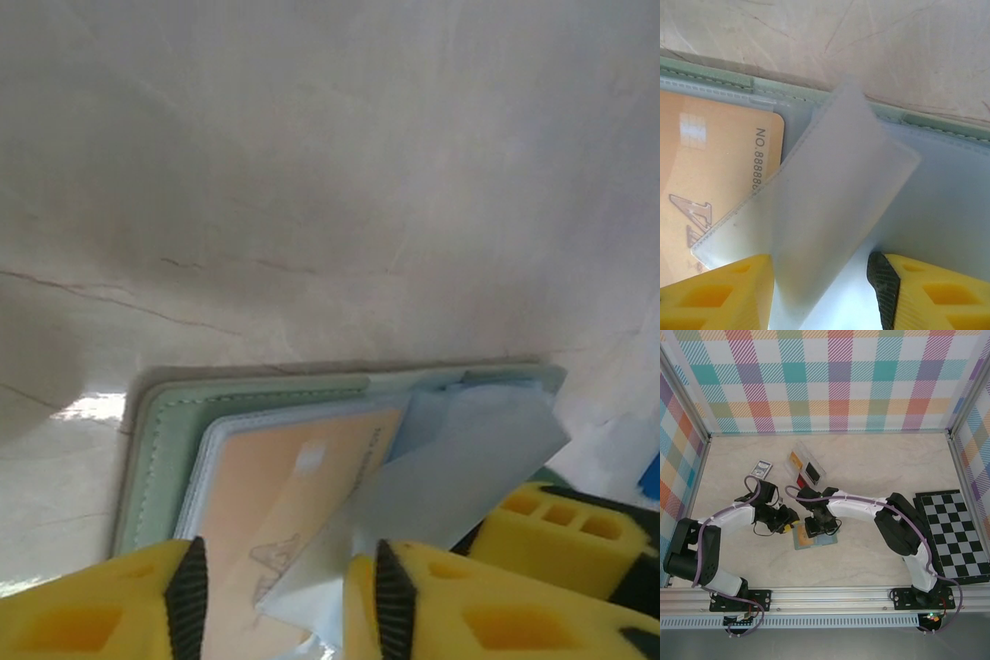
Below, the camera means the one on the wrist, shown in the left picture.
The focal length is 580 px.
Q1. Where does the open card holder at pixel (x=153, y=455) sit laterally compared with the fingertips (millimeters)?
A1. left by 27

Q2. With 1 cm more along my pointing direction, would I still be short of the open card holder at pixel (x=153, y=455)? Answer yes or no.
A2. yes

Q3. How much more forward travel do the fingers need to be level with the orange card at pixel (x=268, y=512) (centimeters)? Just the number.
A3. 3.9

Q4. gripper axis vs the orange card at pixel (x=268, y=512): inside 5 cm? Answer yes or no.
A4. yes

